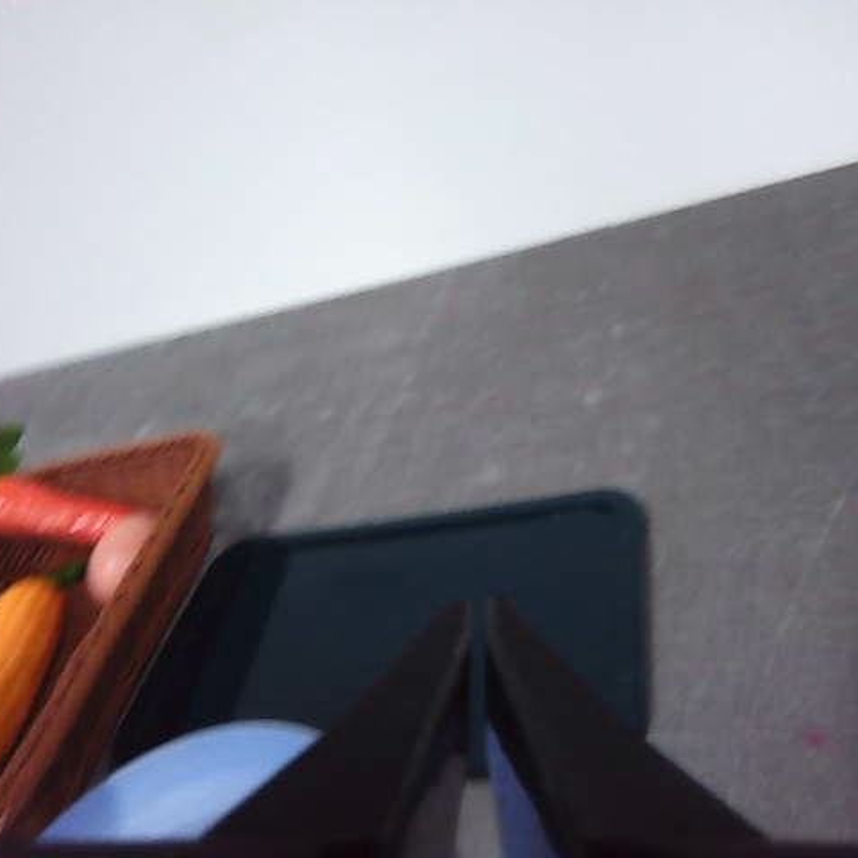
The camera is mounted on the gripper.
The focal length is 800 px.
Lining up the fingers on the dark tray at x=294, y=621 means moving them ten centimetres to the left and eighteen centimetres down.
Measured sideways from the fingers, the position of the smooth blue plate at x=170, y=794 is thirteen centimetres to the left.
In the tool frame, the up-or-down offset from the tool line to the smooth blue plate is twenty-one centimetres down.
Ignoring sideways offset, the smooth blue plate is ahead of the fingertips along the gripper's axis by seventeen centimetres.
